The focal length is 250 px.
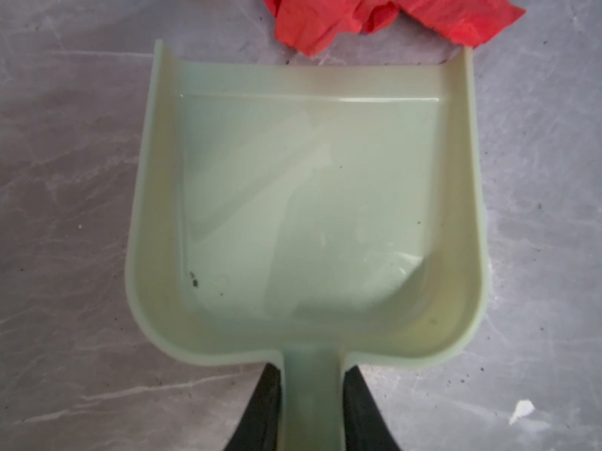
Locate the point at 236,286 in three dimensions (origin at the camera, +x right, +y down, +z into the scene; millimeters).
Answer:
(-27, 24, 109)

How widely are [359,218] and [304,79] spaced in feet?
0.207

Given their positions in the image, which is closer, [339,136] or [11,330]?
[339,136]

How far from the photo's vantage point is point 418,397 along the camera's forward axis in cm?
11.9

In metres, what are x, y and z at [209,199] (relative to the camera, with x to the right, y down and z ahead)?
(-0.040, -0.011, 0.113)

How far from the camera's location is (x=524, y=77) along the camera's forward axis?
4.19 inches

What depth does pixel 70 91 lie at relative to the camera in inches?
4.98

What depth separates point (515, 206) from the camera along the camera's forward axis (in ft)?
0.360

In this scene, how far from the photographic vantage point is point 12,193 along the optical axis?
5.20 inches

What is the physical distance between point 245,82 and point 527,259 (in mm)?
148

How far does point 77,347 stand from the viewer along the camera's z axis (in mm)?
133

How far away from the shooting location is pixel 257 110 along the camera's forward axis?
113mm

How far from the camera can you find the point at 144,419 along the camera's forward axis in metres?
0.132

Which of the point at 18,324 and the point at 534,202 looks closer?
the point at 534,202

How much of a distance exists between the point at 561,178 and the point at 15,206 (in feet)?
0.853

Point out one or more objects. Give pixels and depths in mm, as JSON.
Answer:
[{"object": "table", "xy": [37, 195], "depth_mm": 131}, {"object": "pale green dustpan", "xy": [302, 195], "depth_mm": 111}, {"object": "red scraps", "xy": [322, 23], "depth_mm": 96}]

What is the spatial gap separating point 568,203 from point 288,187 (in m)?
0.125

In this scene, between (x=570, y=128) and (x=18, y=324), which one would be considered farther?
(x=18, y=324)
